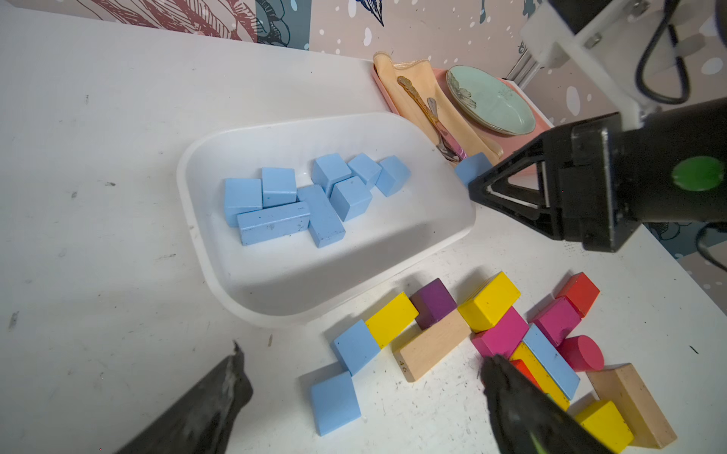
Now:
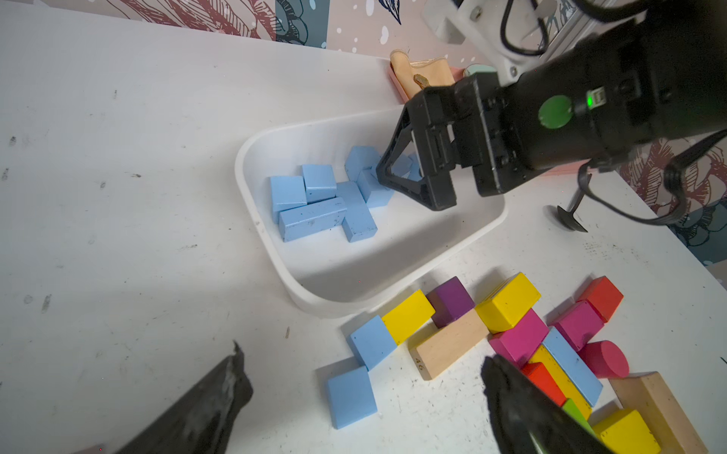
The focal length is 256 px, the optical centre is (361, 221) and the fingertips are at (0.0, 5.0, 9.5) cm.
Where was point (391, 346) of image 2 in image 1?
[375, 350]
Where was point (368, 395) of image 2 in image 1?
[351, 400]
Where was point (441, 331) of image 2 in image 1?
[424, 333]
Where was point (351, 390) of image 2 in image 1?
[334, 396]
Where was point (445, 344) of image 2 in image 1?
[428, 345]
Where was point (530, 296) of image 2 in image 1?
[510, 295]
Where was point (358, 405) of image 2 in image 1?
[342, 411]
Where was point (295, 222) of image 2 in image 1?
[252, 225]
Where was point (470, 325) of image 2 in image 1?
[453, 326]
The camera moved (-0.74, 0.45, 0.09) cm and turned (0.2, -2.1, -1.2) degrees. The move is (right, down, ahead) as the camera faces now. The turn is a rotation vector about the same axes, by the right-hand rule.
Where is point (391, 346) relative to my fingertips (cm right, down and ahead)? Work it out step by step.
In image 1: (375, 350)
Lens distortion: small
Without the rotation = (375, 350) rotated by (-0.2, 2.1, 1.2) degrees = (382, 352)
Shift in x = 382 − 391 = -9 px, too small to triangulate
Depth ≈ 20.5 cm
Right of the camera ≈ 2.4 cm
Down from the camera ≈ 9.4 cm
From the fingertips = (right, down, depth) − fingertips = (2.4, 9.4, 20.5) − (0.0, 5.0, 9.5) = (2.4, 4.4, 11.0) cm
Would closing now pinch that exact spot? no
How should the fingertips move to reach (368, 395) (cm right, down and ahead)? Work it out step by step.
In image 1: (351, 400)
Lens distortion: small
Without the rotation = (351, 400) rotated by (-0.2, 2.1, 1.2) degrees = (357, 401)
Shift in x = 357 − 368 = -11 px
Pixels from centre = 357 − 361 = -4 px
Depth = (focal length × move right − pixels from centre × move ahead) ÷ shift = (256 × (-0.74) − (-4) × 0.09) ÷ (-11) = (-189.44 − (-0.36)) ÷ (-11) = -189.08 ÷ (-11) = 17.2 cm
Right of the camera ≈ 0.4 cm
Down from the camera ≈ 11.0 cm
From the fingertips = (right, down, depth) − fingertips = (0.4, 11.0, 17.2) − (0.0, 5.0, 9.5) = (0.4, 6.0, 7.7) cm
Would closing now pinch that exact spot? no
